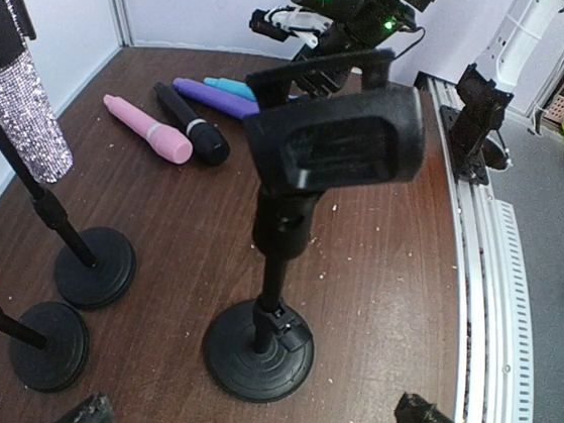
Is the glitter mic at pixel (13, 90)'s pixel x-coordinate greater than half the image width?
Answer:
no
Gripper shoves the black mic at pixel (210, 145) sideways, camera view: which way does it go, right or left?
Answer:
left
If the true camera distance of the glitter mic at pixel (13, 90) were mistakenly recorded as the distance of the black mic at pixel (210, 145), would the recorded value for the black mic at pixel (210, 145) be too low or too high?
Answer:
too low
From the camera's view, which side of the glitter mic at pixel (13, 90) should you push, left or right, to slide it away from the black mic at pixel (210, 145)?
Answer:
right
